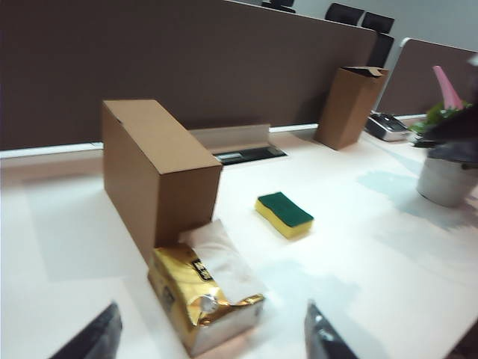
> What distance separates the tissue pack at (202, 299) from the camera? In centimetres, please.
Roughly 40.1cm.
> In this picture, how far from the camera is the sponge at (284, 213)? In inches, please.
Roughly 26.0in.
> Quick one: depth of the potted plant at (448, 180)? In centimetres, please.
Roughly 86.6cm.
